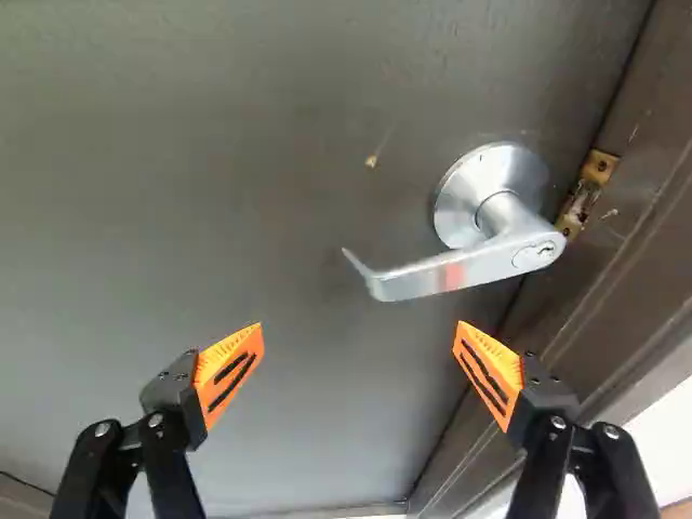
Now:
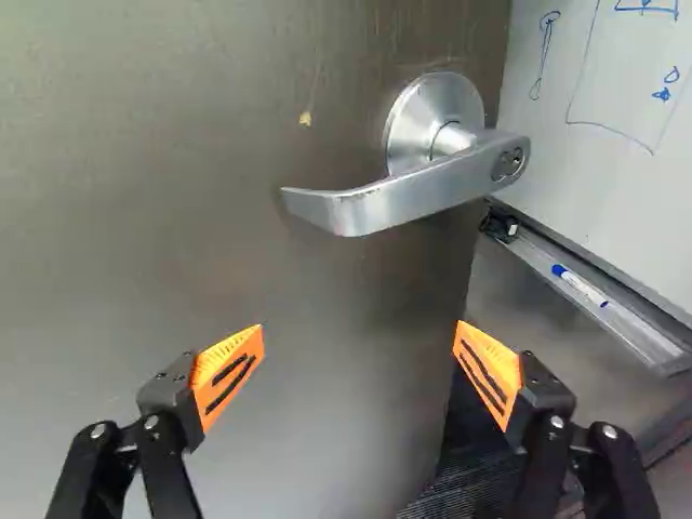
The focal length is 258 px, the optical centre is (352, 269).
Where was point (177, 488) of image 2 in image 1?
on the gripper
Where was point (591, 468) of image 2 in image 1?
on the gripper
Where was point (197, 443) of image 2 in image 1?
on the gripper
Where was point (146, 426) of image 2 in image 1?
on the gripper
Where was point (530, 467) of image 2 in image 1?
on the gripper
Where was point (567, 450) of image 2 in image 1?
on the gripper
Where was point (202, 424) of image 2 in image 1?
on the gripper
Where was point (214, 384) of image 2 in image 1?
on the gripper
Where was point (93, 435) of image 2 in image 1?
on the gripper
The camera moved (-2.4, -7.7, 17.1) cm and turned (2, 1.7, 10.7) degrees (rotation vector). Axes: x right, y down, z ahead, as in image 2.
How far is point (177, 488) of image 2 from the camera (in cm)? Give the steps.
Match in image 1: it moves with the camera, so can't triangulate
Depth by eye: about 8.2 cm
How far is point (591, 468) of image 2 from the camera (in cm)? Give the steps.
Match in image 1: it moves with the camera, so can't triangulate
Depth by eye: about 9.8 cm
